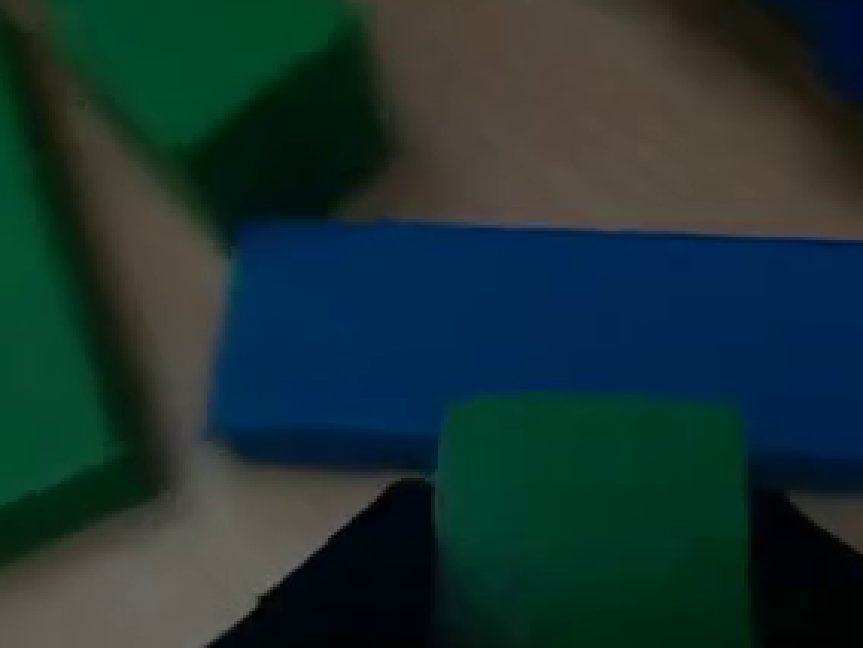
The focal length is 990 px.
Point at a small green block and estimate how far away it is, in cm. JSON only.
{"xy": [594, 555], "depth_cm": 8.9}
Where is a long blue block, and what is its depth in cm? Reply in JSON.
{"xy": [581, 351], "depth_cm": 11.8}
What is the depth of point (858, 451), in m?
0.11
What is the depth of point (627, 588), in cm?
8.8
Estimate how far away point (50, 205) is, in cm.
13.5
